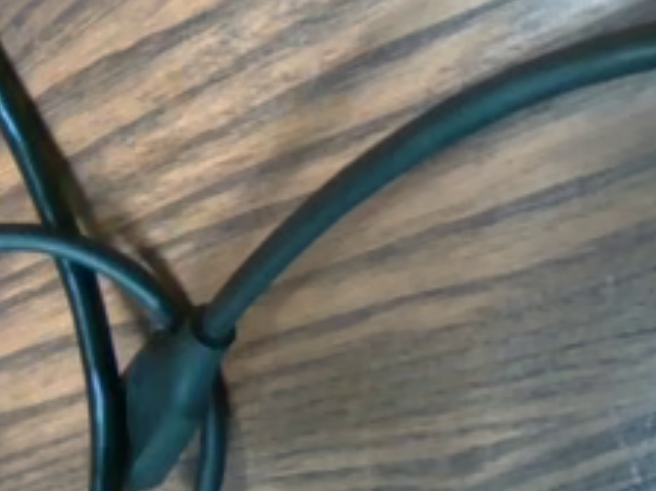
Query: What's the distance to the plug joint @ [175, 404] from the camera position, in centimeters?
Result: I'd say 14cm.
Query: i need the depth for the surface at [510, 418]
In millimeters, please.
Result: The surface at [510, 418] sits about 121mm away.
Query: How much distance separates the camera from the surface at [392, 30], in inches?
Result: About 4in.
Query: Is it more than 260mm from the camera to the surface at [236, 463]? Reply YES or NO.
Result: NO.
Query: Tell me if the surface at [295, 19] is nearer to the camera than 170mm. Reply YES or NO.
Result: YES.
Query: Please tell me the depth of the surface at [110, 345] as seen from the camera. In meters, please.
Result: 0.15m or so.
